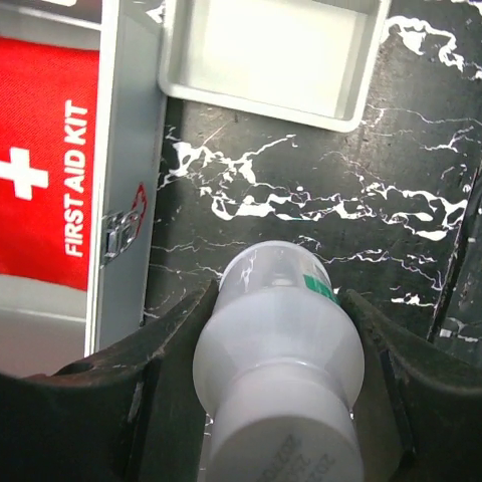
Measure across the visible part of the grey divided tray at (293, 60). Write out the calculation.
Actual size ≈ 14.3 cm
Edge pixels: (163, 44), (372, 66)
Size in the image = √((372 − 163)² + (66 − 44)²) = 210 px
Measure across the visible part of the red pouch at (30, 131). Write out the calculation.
Actual size ≈ 17.5 cm
Edge pixels: (23, 276), (35, 45)
Size in the image = √((35 − 23)² + (276 − 45)²) = 231 px
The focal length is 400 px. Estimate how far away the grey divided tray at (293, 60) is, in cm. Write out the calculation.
Depth = focal length × actual size / size in the image = 400 × 14.3 / 210 = 27.2 cm
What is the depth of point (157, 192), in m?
0.32
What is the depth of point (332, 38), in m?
0.29
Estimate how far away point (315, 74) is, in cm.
30.1
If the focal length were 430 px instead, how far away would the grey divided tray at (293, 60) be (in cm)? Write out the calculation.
Depth = focal length × actual size / size in the image = 430 × 14.3 / 210 = 29.3 cm
